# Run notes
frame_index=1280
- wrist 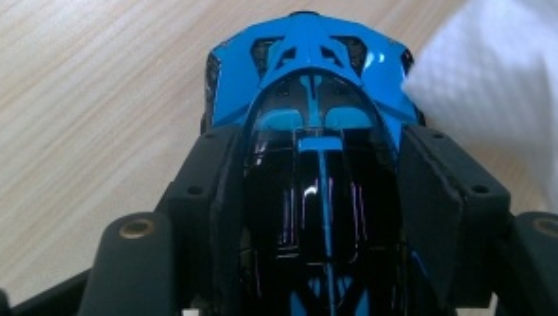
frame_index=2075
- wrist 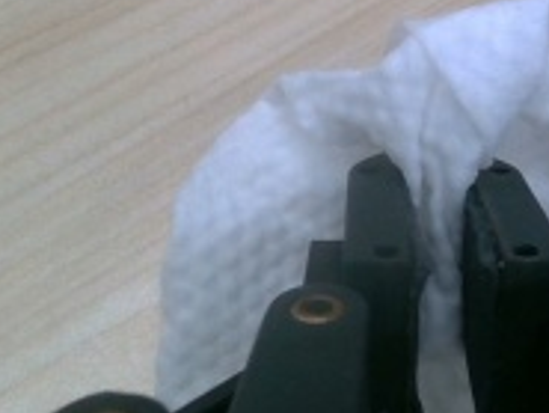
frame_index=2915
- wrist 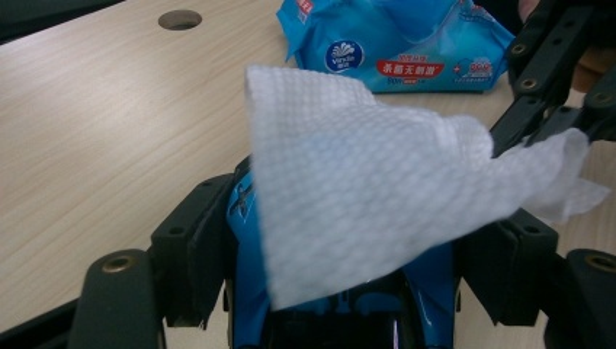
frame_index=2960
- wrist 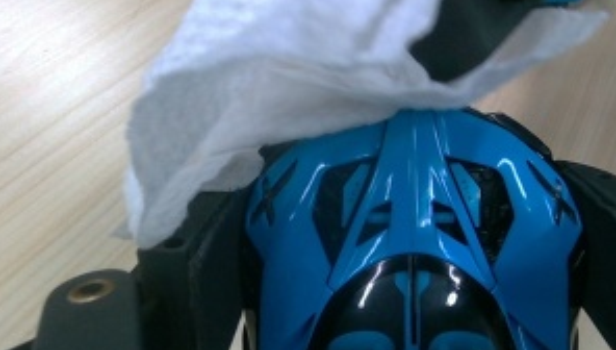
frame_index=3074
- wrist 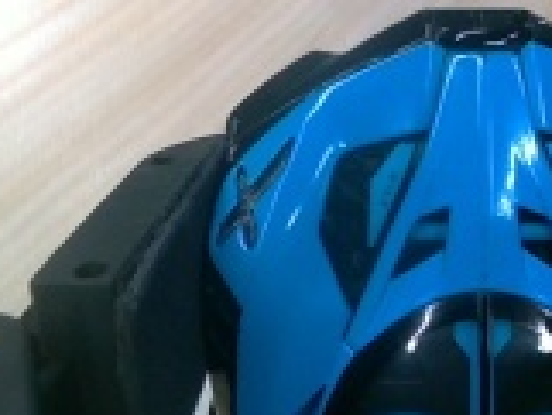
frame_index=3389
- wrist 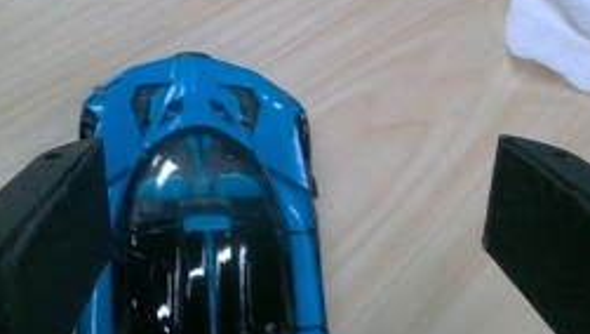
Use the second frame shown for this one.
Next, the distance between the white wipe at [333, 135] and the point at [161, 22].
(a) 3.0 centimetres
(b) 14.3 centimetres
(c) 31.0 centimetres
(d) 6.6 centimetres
(d) 6.6 centimetres

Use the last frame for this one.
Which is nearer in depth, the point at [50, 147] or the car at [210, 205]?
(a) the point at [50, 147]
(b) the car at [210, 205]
(b) the car at [210, 205]

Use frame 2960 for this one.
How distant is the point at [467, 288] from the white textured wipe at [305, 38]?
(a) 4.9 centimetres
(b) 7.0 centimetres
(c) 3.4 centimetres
(a) 4.9 centimetres

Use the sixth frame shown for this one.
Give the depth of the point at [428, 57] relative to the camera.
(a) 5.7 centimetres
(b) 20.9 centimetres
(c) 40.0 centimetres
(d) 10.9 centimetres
(b) 20.9 centimetres

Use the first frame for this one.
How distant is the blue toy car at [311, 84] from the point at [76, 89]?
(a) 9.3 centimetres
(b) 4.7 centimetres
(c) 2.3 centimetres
(a) 9.3 centimetres

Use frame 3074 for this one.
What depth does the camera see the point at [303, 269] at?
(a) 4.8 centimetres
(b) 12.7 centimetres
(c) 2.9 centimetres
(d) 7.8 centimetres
(d) 7.8 centimetres

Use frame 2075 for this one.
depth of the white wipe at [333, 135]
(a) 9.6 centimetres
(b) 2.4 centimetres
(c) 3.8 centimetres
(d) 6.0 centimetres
(a) 9.6 centimetres

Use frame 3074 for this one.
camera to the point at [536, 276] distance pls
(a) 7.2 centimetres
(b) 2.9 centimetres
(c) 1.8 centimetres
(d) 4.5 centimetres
(a) 7.2 centimetres

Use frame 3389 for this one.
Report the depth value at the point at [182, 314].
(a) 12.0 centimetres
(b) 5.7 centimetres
(a) 12.0 centimetres

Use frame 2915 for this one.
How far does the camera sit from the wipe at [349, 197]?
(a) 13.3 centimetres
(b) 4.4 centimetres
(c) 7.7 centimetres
(c) 7.7 centimetres

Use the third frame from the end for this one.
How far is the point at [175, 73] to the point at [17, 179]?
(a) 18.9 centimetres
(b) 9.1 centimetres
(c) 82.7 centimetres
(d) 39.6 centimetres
(a) 18.9 centimetres

